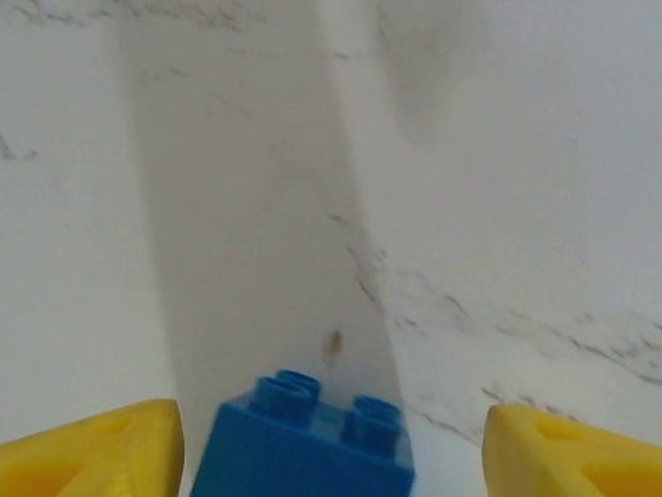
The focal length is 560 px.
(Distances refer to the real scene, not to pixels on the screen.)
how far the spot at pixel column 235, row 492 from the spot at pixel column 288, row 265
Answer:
Roughly 4.9 centimeters in a straight line.
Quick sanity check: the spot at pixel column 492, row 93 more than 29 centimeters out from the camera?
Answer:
no
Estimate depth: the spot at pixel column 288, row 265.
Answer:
I'd say 12.1 centimeters.
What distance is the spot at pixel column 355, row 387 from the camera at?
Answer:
I'd say 11.6 centimeters.
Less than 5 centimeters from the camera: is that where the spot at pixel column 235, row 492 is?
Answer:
no
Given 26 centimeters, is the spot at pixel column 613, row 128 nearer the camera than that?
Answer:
yes
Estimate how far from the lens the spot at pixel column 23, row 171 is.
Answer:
It's 13.1 centimeters away.
